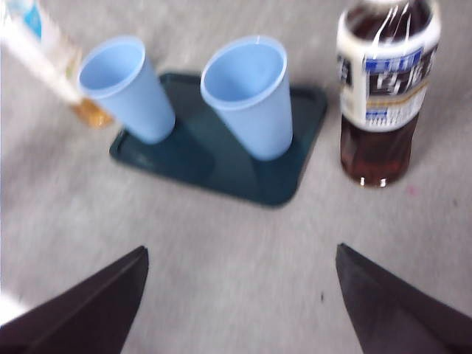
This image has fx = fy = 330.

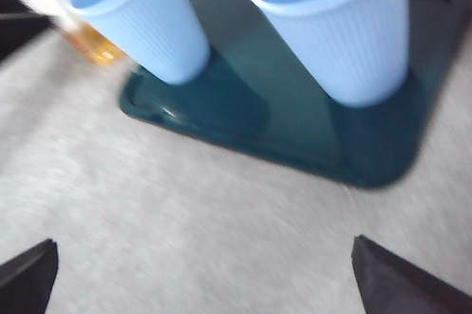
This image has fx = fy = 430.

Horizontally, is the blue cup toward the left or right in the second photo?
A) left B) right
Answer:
A)
